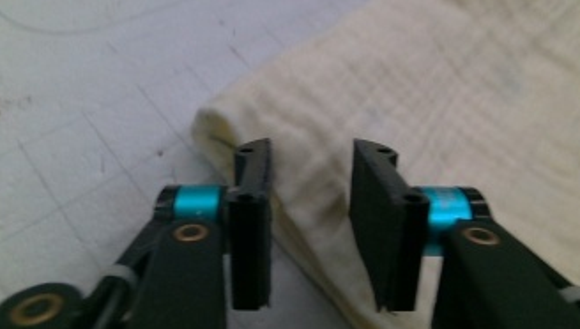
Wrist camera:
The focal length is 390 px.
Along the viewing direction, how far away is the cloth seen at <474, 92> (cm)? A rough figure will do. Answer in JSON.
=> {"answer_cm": 16}
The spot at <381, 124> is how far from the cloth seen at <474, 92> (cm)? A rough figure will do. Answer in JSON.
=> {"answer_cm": 6}
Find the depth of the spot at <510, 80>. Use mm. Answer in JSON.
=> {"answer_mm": 174}
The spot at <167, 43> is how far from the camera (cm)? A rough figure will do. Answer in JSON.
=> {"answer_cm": 14}
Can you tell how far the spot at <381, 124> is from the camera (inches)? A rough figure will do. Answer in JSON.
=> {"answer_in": 5}
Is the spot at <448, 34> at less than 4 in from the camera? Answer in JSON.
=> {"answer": false}
